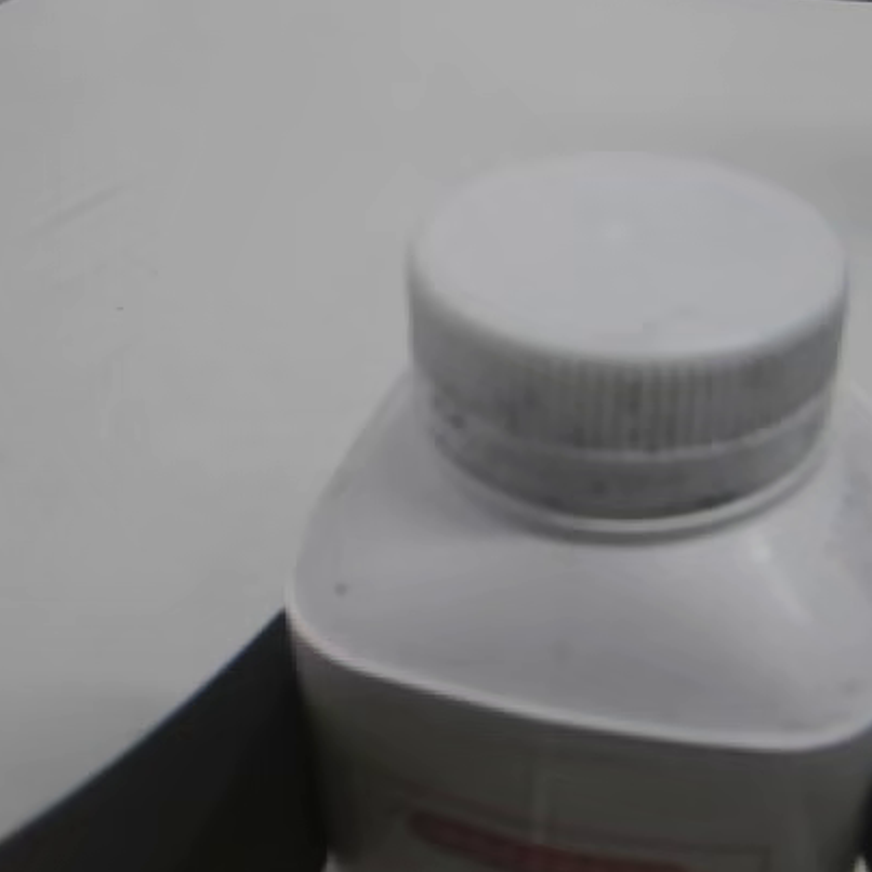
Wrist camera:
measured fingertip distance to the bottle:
4 centimeters
